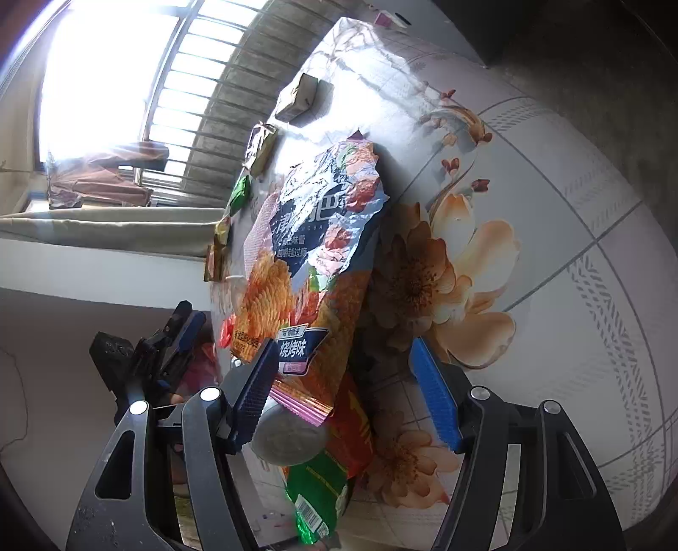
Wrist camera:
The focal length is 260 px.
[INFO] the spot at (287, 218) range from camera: 8.0 inches
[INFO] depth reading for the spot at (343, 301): 5.7 inches
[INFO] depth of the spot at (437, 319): 5.5 inches
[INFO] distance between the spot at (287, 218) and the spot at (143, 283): 44.6 inches
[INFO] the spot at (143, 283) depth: 36.3 inches
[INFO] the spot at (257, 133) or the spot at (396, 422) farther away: the spot at (257, 133)
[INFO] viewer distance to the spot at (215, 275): 21.5 inches
